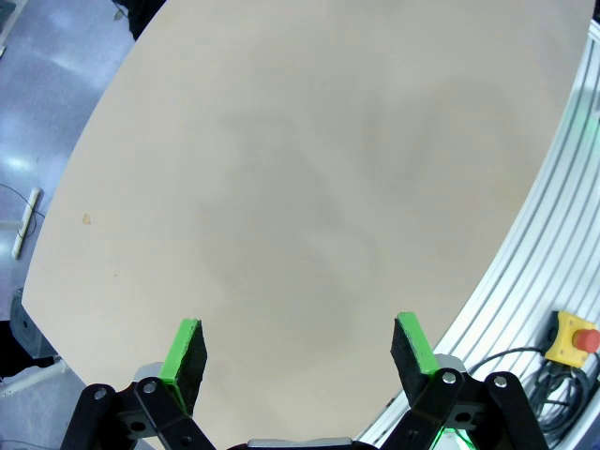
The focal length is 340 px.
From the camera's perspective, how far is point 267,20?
1.322 ft

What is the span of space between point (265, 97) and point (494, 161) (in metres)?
0.290

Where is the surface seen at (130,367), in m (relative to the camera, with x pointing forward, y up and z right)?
(0.441, -0.207, -0.253)

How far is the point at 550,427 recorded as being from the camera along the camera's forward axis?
1.407ft

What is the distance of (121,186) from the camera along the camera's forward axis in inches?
17.47

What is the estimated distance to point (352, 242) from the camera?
0.382 meters

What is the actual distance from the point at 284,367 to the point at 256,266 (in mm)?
129

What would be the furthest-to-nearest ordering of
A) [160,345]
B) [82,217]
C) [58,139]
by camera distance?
[58,139]
[82,217]
[160,345]

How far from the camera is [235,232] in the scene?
1.342 ft

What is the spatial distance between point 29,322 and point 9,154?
1333 millimetres

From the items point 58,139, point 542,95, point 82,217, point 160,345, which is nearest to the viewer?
point 542,95

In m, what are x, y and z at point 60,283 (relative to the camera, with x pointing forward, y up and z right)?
(0.471, -0.089, -0.402)

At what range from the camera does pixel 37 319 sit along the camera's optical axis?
486 mm

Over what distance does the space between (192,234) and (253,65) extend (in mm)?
235

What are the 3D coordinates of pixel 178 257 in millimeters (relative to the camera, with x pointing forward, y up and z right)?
(424, -34, -157)

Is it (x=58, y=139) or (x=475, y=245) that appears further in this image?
(x=58, y=139)

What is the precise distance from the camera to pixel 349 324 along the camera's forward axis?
15.06 inches

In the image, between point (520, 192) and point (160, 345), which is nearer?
point (520, 192)

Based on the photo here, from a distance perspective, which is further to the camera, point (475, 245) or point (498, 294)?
point (498, 294)

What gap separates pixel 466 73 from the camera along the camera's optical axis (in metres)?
0.355

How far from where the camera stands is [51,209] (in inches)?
18.77

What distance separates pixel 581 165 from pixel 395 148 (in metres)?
0.392

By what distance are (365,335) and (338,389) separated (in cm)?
7.8
